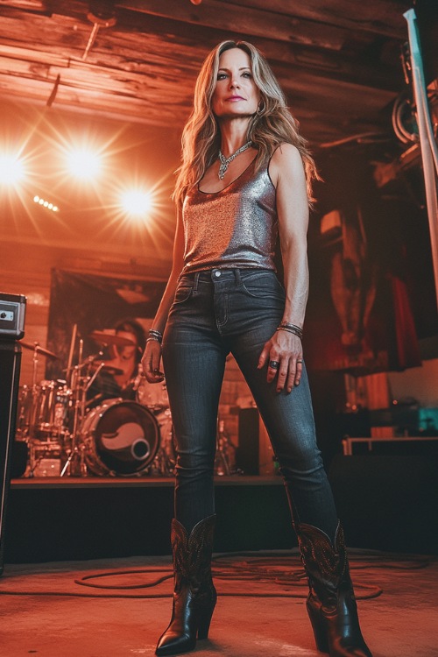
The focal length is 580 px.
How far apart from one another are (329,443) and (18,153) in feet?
12.8

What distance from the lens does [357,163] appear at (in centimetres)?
447

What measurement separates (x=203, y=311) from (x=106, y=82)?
323cm

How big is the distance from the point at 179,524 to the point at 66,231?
6969 mm

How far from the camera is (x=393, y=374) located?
6902 mm

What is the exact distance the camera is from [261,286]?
1561mm

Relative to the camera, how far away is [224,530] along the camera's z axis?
3.42m

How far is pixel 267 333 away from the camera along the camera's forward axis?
1.52m

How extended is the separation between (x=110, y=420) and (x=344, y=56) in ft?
12.1

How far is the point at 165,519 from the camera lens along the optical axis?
3.31m

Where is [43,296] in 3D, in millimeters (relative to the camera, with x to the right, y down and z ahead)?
(-2450, -446, 8102)

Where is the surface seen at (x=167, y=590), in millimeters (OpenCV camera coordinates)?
(-206, 1054, 2334)

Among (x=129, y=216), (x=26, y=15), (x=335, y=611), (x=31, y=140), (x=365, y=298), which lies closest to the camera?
(x=335, y=611)

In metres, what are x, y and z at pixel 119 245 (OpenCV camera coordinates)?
(-1.45, -1.21, 8.49)

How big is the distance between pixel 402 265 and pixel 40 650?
11.2 ft

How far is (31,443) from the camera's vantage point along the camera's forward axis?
580 centimetres

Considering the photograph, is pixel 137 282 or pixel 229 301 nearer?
pixel 229 301

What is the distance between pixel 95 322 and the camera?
7.88 m

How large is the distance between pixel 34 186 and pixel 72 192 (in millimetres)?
422

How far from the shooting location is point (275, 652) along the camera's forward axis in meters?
1.49

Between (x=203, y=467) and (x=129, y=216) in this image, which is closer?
(x=203, y=467)

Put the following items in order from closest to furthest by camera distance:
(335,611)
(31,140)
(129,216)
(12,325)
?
(335,611) < (12,325) < (31,140) < (129,216)

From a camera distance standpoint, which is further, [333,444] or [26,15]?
[333,444]
